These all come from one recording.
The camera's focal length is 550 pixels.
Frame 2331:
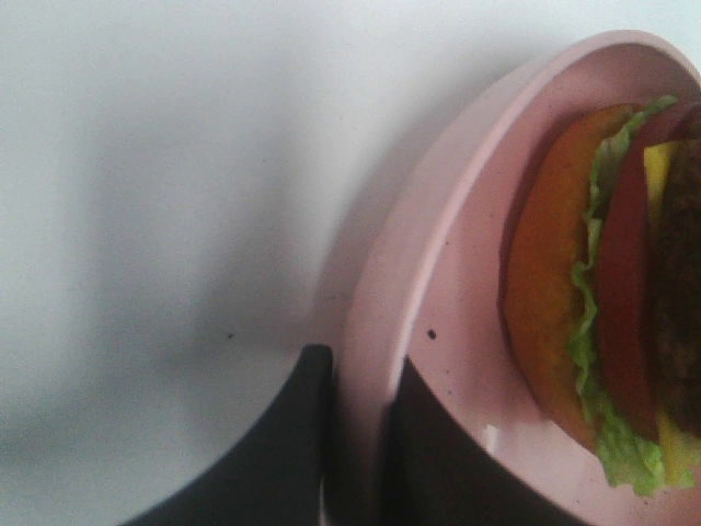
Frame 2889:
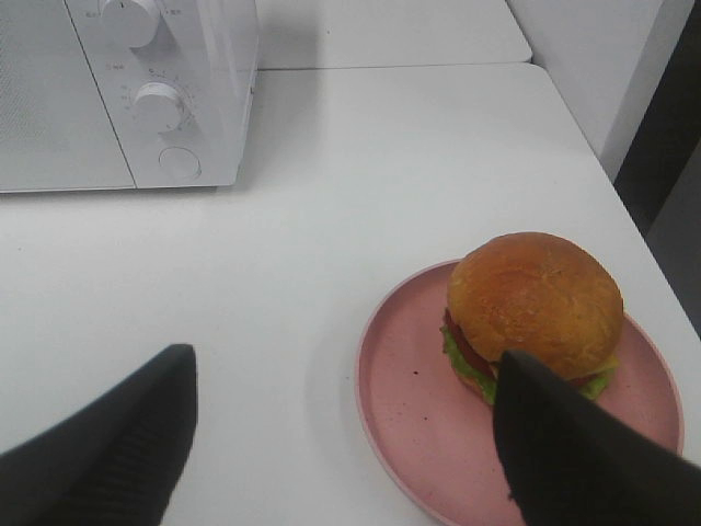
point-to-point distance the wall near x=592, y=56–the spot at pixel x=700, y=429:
39.2cm
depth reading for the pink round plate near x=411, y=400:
36.7cm
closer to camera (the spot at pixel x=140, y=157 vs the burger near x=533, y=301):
the burger near x=533, y=301
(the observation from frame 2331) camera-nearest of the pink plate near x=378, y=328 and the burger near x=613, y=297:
the pink plate
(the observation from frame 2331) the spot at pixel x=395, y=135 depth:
12.7cm
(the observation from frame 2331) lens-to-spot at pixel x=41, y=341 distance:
9.3cm
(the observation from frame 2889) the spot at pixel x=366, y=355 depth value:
37.8cm
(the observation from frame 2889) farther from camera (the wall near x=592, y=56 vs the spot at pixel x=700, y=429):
the wall near x=592, y=56
